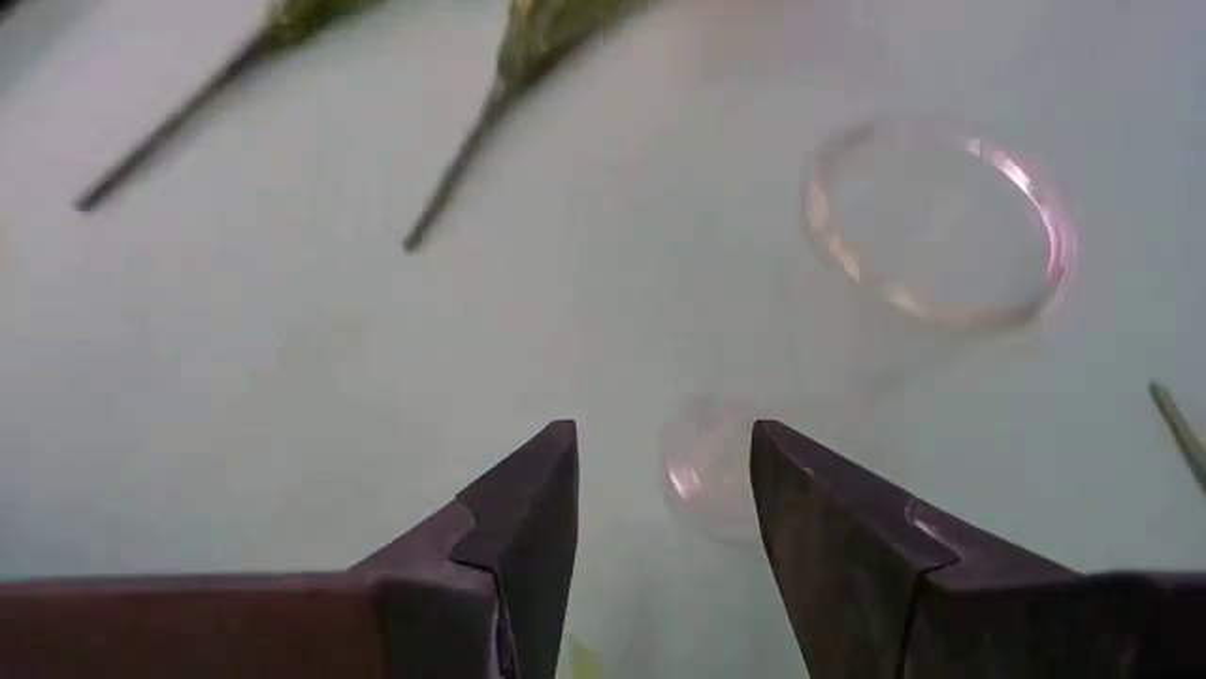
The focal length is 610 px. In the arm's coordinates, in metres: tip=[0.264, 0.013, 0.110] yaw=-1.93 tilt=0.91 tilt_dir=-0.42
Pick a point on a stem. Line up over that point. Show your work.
Stem: pixel (500, 97)
Going straight down, the gripper lands at: (613, 577)
Error right in the picture ≈ -0.058 m
Error up in the picture ≈ 0.222 m
Picture right, in the arm's axes = (cos(yaw), sin(yaw)) = (cos(-1.93), sin(-1.93)) = (-0.352, -0.936)
Picture up, in the arm's axes = (-sin(yaw), cos(yaw)) = (0.936, -0.352)
Move = error right × picture right + error up × picture up = -0.058 × (-0.352, -0.936) + 0.222 × (0.936, -0.352) = (0.228, -0.024) m
Goal = tip + move = (0.264, 0.013) + (0.228, -0.024) = (0.492, -0.011) m
Length of the move = √(0.228² + (-0.024)²) = 0.229 m
Lined up before moving (within 0.02 m)? 0.229 ≥ 0.02, so no
